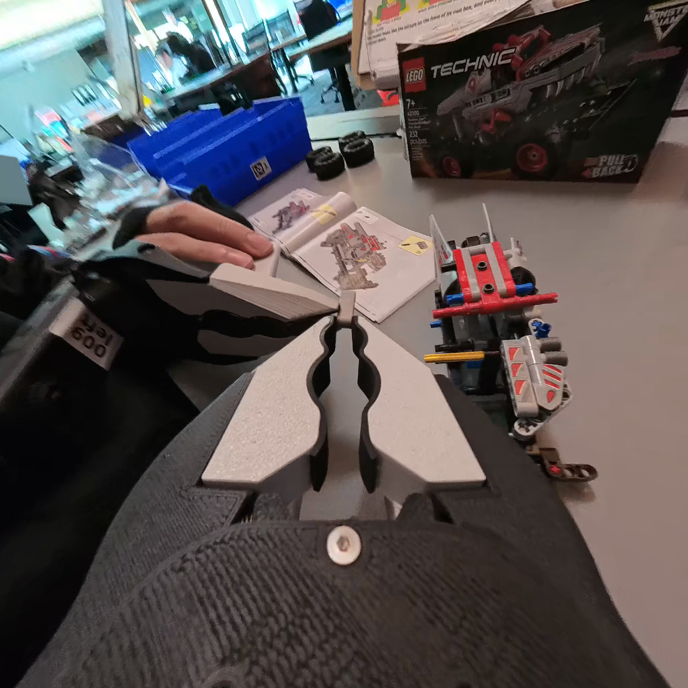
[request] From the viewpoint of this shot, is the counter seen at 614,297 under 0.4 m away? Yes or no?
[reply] Yes
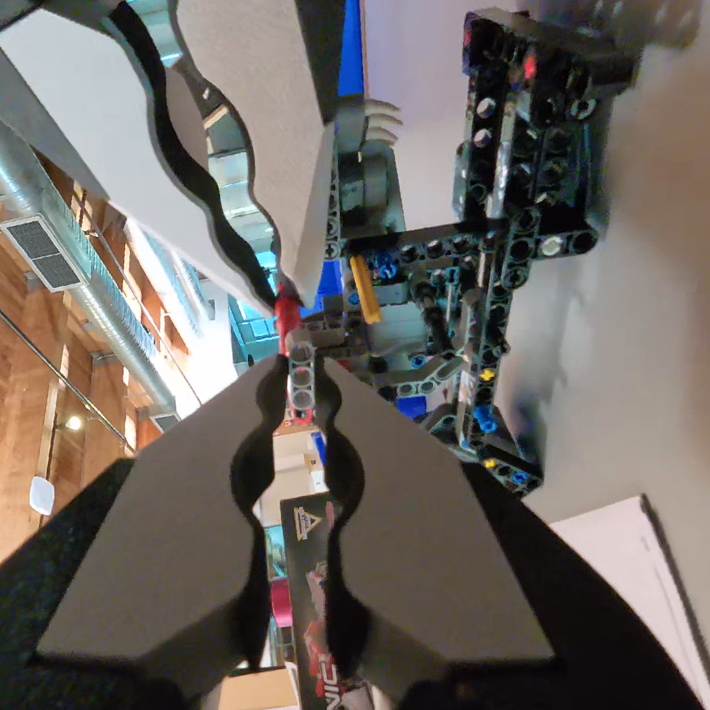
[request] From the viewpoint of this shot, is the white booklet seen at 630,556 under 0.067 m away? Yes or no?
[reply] No
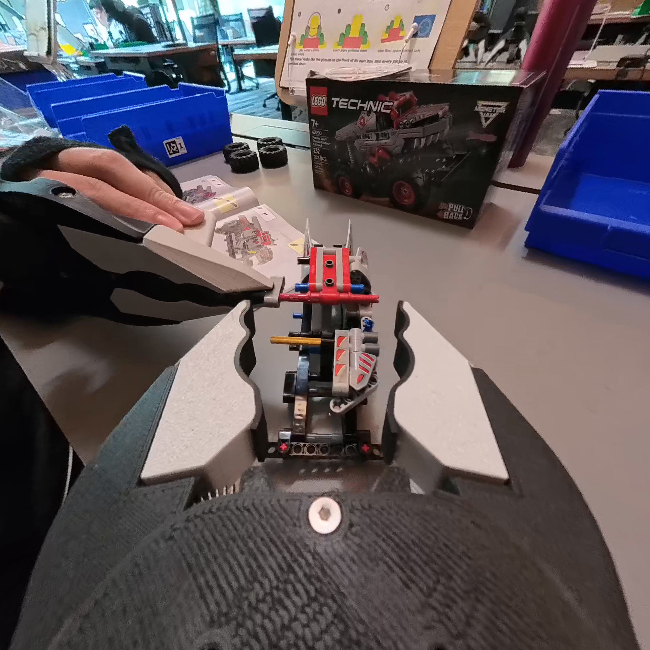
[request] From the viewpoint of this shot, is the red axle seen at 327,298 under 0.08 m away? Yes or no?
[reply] No
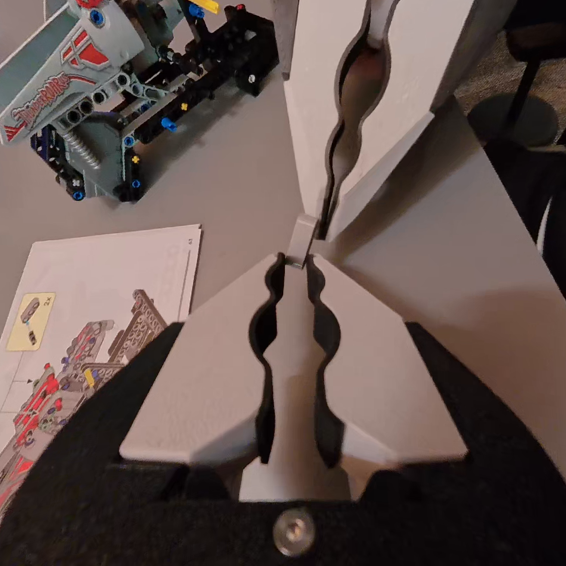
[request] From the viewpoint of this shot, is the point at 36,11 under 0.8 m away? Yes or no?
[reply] Yes
